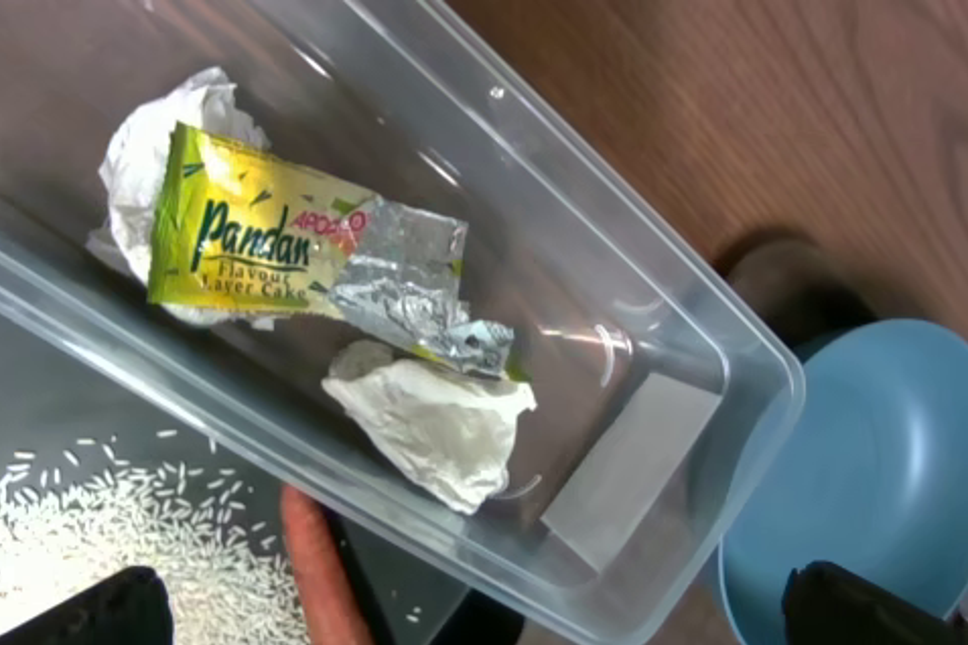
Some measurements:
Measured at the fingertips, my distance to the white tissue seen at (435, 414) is 0.168m.
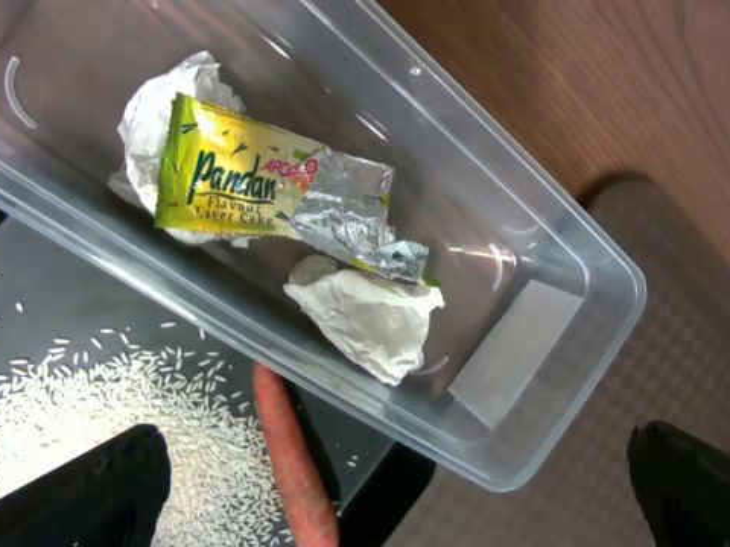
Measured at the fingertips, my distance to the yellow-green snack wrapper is 0.168m.
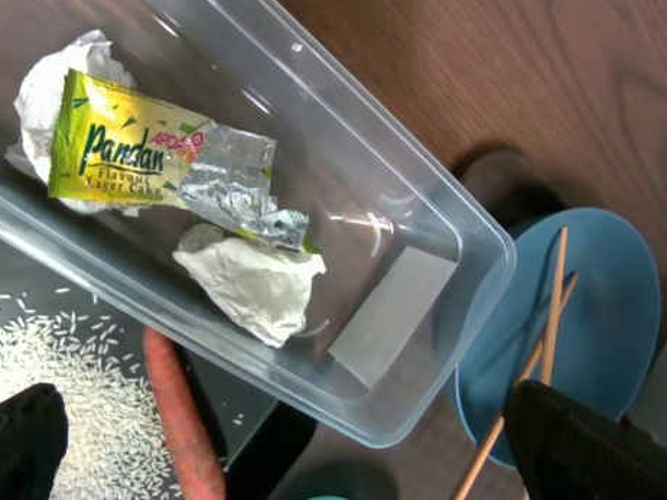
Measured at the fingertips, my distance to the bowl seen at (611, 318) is 0.411m.
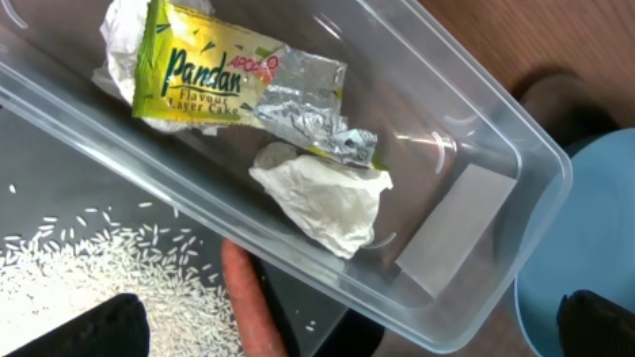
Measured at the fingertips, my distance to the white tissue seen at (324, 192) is 0.168m.
